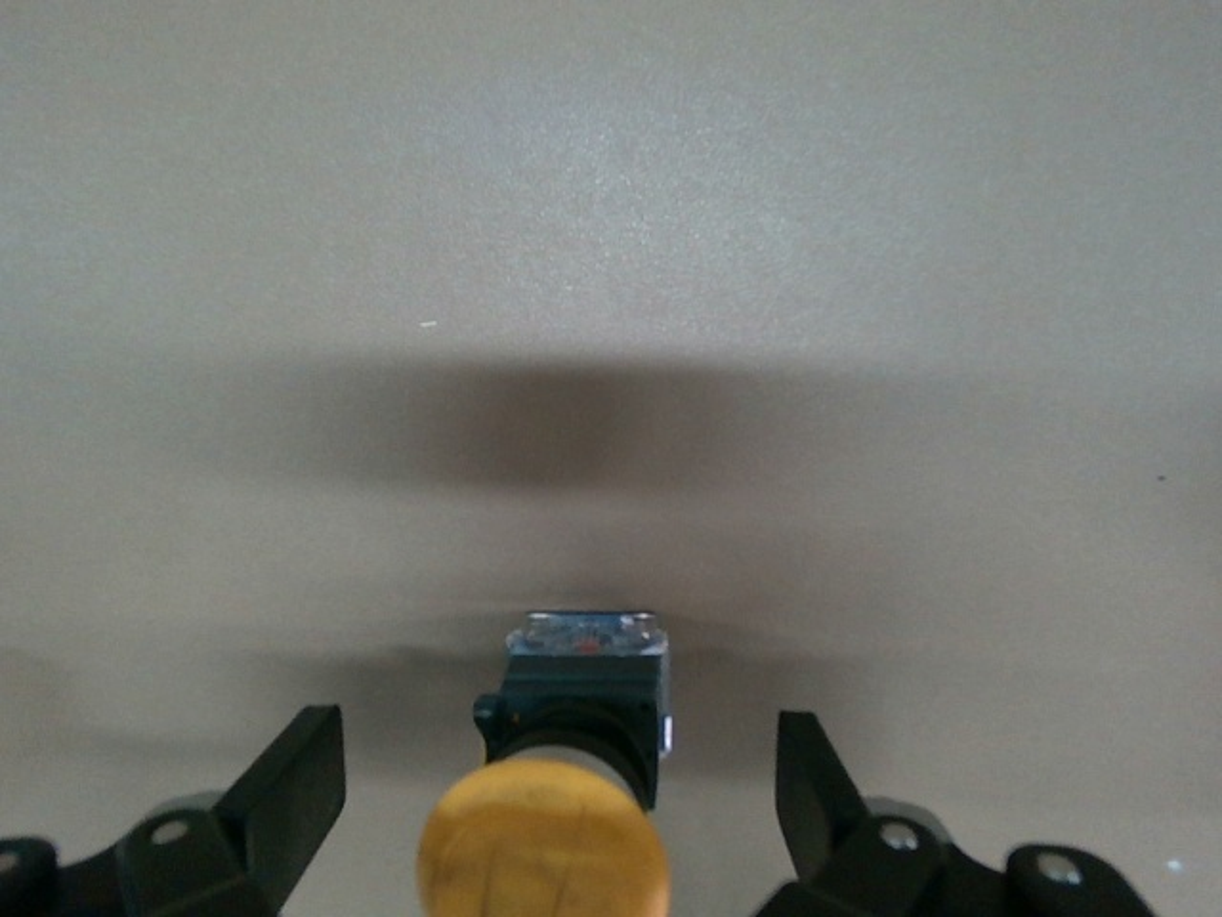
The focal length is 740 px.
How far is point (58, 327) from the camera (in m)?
0.171
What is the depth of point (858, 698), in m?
0.186
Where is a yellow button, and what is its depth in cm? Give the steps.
Location: (545, 858)
Endpoints: (421, 836), (659, 836)
Apparent size = 659 - 421 = 238 px
Real size ≈ 3.6 cm
Depth = focal length × real size / apparent size = 740 × 3.6 / 238 = 11.2 cm
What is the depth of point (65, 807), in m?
0.193
